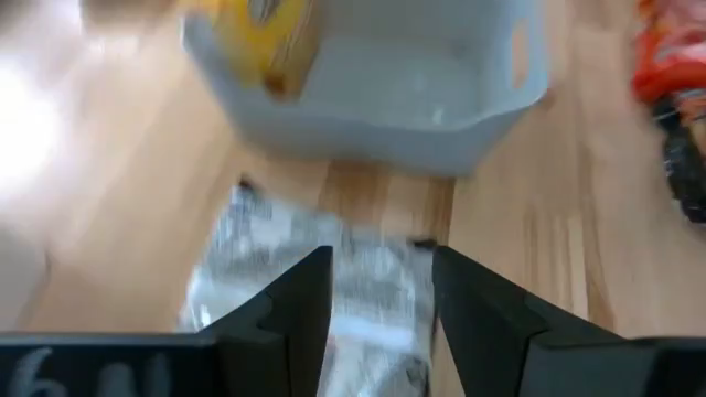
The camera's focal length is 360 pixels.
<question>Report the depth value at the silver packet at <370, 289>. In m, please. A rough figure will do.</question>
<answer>0.18 m</answer>
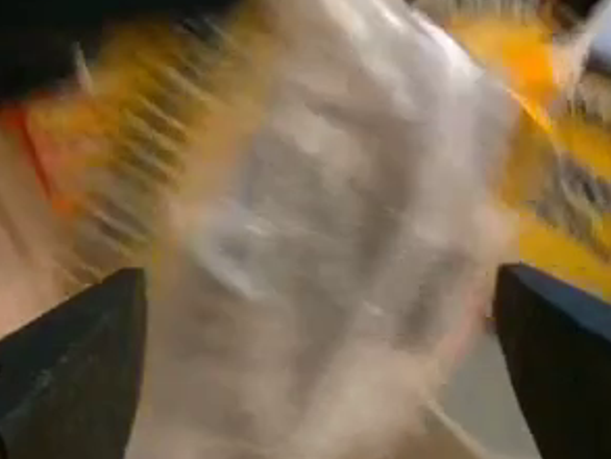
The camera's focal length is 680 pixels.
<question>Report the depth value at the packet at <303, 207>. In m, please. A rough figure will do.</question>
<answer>0.13 m</answer>
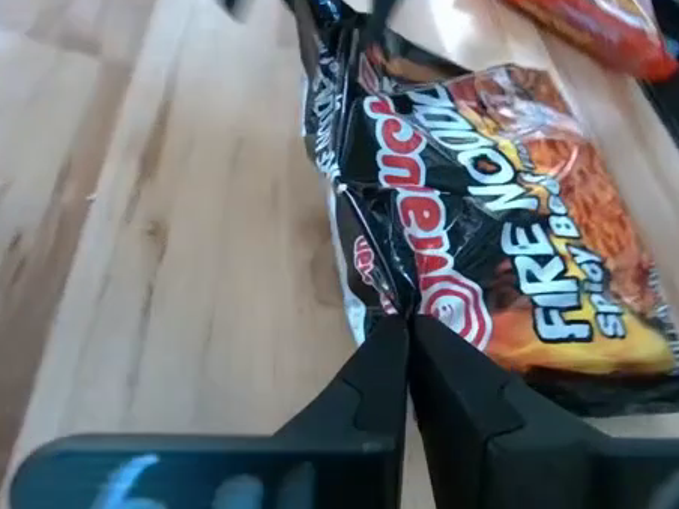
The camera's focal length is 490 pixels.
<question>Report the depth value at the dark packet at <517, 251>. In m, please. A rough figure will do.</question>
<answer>0.13 m</answer>
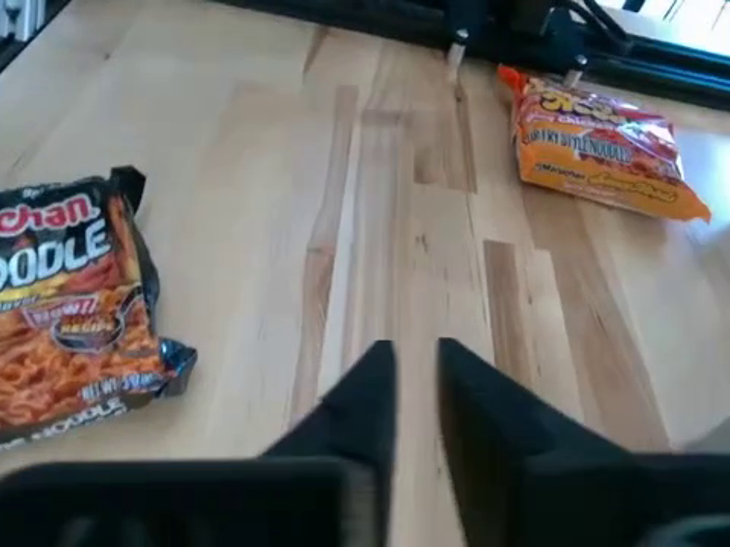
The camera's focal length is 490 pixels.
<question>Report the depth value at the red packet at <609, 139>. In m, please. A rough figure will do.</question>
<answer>0.32 m</answer>
